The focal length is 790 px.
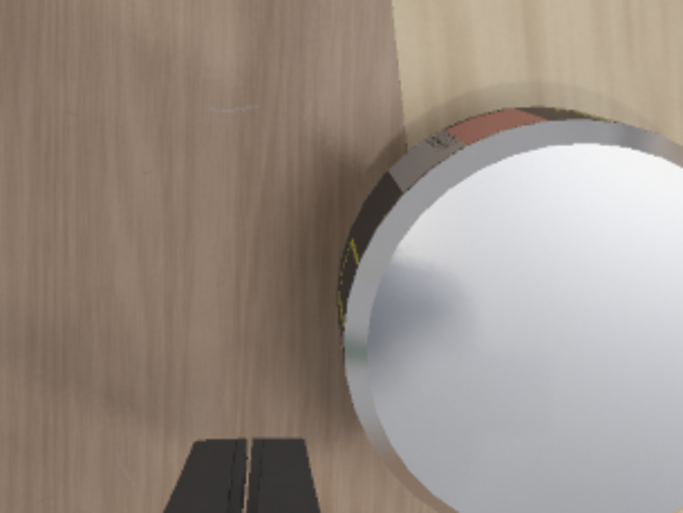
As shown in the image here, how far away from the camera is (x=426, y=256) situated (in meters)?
0.146

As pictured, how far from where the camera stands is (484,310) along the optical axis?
149 mm

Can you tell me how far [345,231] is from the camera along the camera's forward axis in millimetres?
181

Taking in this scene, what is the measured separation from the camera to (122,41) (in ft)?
0.545

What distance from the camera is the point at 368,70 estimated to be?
0.171 metres

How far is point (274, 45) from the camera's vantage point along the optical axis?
0.552 feet

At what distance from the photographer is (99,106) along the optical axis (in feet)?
0.557
